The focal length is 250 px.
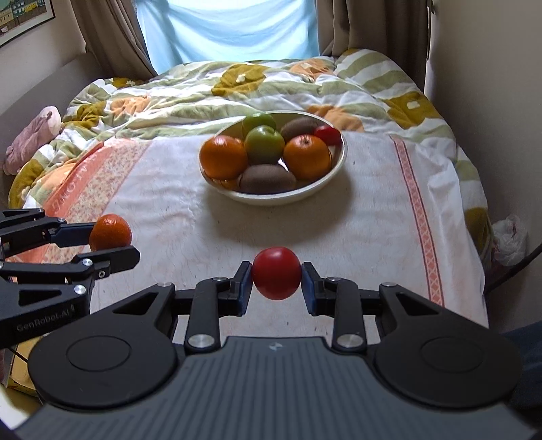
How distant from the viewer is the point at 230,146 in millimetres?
299

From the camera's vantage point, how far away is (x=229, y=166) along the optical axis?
29.6 cm

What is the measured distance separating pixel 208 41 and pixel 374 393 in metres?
1.76

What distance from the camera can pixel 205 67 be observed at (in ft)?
3.64

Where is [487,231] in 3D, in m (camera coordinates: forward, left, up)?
(0.445, -0.512, -0.056)

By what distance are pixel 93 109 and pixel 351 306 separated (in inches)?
55.51

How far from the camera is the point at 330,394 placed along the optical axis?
0.04 m

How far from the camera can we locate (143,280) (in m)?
0.26

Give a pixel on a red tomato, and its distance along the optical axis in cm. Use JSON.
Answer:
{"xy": [276, 272], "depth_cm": 13.0}

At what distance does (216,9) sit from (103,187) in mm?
1423

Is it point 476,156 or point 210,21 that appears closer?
point 476,156

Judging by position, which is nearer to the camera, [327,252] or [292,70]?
[327,252]

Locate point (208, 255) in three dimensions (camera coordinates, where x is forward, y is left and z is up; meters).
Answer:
(0.274, 0.074, -0.053)

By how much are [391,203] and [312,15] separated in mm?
1417

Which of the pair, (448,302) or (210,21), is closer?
(448,302)

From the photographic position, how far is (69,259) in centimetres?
28.8

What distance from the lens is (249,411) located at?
1.39 inches

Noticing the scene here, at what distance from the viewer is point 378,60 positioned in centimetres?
89.6
